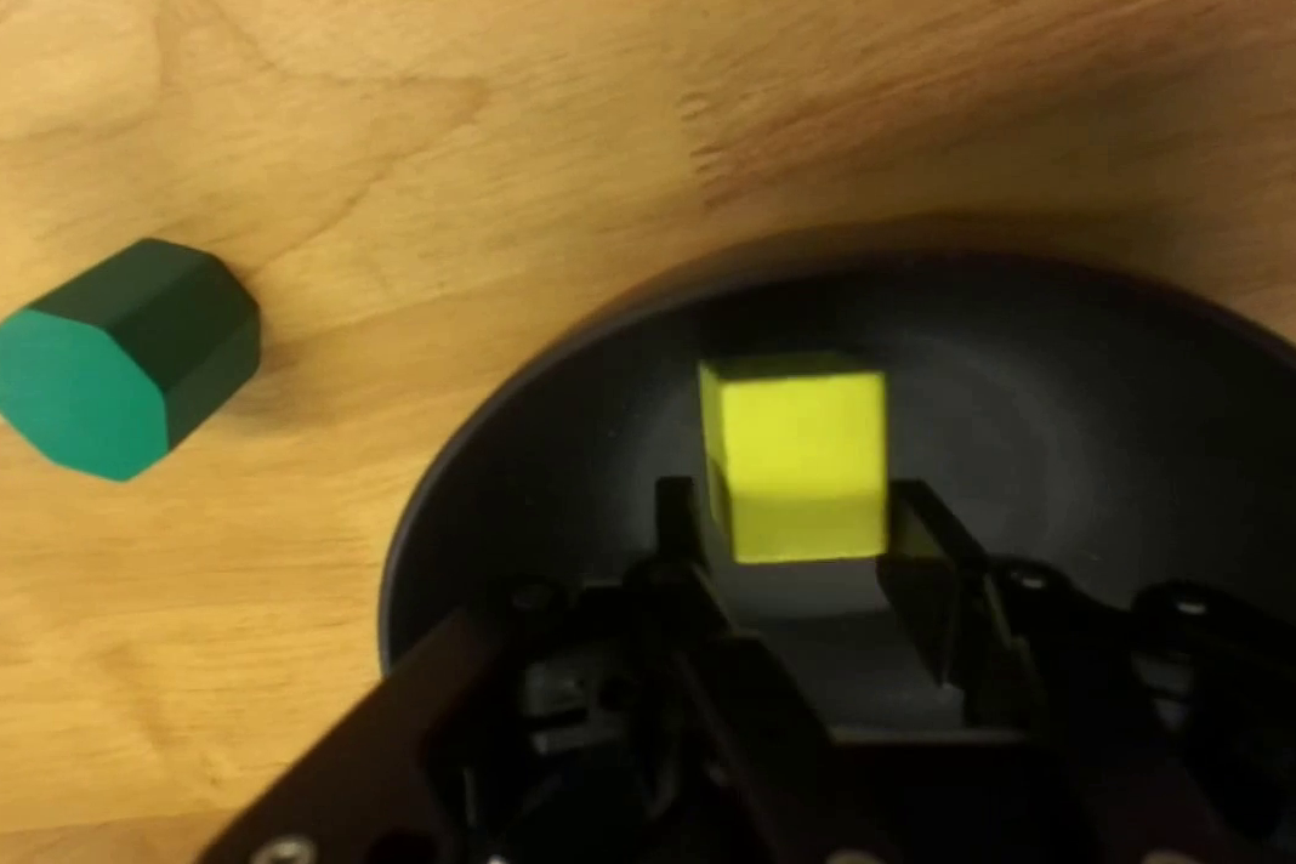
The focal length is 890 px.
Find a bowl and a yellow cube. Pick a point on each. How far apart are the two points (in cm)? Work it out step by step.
Bowl: at (979, 427), depth: about 19.1 cm
Yellow cube: at (807, 464), depth: about 15.5 cm
Gap across the image: about 4.5 cm
Depth gap = 19.1 - 15.5 = 3.6 cm
Total distance = sqrt(gap across the image^2 + depth gap^2) = sqrt(4.5^2 + 3.6^2) = 5.8 cm
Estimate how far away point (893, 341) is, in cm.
18.2
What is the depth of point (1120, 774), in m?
0.080
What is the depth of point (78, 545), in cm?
25.5
